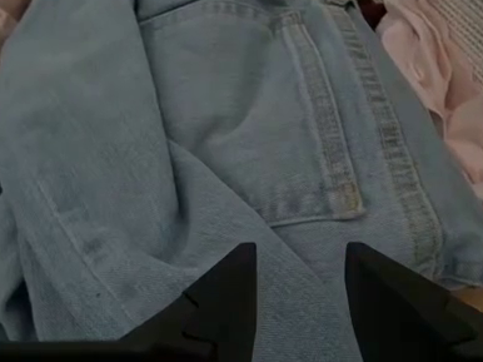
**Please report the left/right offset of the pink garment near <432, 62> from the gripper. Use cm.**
right 8.7

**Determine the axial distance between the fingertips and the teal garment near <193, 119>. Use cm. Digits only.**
11.4

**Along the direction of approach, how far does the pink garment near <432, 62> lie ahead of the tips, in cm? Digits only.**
14.7

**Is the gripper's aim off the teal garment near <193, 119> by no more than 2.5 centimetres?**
No

